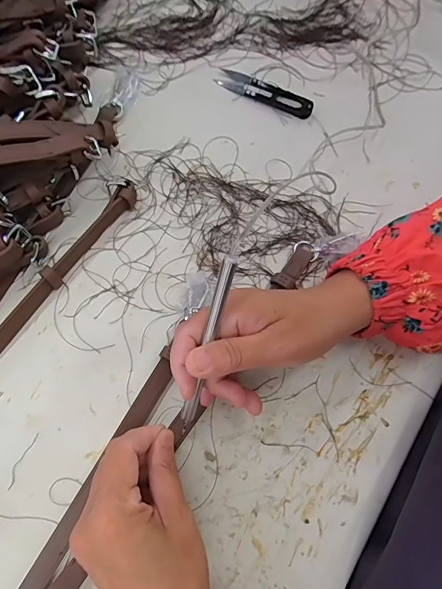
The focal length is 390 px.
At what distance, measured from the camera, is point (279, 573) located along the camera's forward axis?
25.4 cm

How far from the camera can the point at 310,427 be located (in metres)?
0.297

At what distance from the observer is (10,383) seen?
0.950ft

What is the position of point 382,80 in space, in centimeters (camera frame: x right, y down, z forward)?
(16.3, -21.5, 44.0)

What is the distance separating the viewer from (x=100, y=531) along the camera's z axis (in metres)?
0.191

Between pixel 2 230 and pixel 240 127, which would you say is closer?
pixel 2 230

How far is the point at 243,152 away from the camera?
15.65 inches

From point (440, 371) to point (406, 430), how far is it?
59 millimetres

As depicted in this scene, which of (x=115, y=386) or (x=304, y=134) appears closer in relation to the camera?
(x=115, y=386)

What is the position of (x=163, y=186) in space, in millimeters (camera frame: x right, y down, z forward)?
(-55, -98, 373)

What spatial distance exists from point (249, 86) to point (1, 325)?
330 millimetres

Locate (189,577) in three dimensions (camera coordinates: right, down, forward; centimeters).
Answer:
(-1.7, 15.6, 19.5)

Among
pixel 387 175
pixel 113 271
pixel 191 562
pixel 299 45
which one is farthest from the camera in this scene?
pixel 299 45

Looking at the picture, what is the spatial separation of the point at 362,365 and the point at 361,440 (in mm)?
61

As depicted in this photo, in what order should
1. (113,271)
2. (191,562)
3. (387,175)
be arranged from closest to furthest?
1. (191,562)
2. (113,271)
3. (387,175)

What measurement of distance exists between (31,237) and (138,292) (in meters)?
0.097

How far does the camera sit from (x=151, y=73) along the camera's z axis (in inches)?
16.36

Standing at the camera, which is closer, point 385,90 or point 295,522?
point 295,522

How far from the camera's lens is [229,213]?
1.210ft

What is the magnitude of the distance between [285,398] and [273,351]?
0.080m

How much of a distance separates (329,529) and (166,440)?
0.137 metres

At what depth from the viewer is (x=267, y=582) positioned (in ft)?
0.823

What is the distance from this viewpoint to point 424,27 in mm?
454
